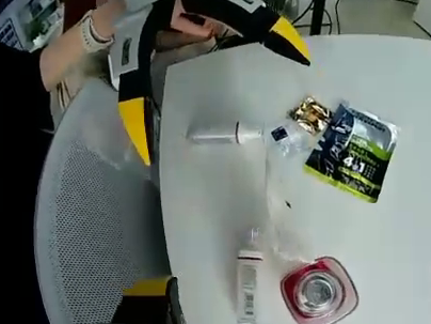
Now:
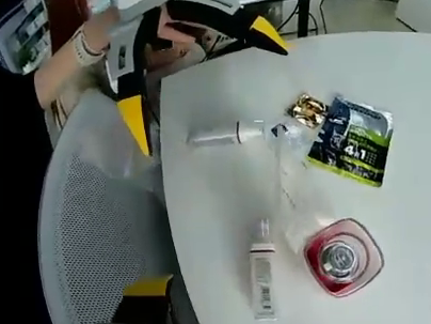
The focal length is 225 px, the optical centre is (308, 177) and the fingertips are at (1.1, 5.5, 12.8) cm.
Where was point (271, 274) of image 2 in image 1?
[256, 282]
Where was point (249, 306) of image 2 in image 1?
[233, 310]
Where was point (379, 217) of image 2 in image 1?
[370, 233]
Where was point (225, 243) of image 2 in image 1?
[216, 246]
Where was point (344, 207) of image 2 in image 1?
[335, 221]
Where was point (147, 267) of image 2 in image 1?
[140, 263]
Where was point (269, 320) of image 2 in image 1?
out of view
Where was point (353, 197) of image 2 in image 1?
[346, 213]
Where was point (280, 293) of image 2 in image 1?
[263, 301]
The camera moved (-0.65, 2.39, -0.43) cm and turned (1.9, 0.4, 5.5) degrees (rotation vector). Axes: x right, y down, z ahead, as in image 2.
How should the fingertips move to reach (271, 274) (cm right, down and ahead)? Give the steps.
Same point in image 1: (256, 282)
Lens distortion: too large to triangulate
Depth: about 22.5 cm
Right of the camera: about -4.1 cm
Down from the camera: about 10.6 cm
Offset = (right, down, depth) - fingertips = (-4.1, 10.6, 22.5) - (1.1, 5.5, 12.8) = (-5.2, 5.1, 9.7) cm
Between the fingers? no
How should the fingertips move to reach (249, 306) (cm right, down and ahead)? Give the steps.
Same point in image 1: (233, 310)
Lens distortion: too large to triangulate
Depth: about 23.2 cm
Right of the camera: about -7.2 cm
Down from the camera: about 15.5 cm
Offset = (right, down, depth) - fingertips = (-7.2, 15.5, 23.2) - (1.1, 5.5, 12.8) = (-8.3, 10.0, 10.4) cm
Between the fingers? no
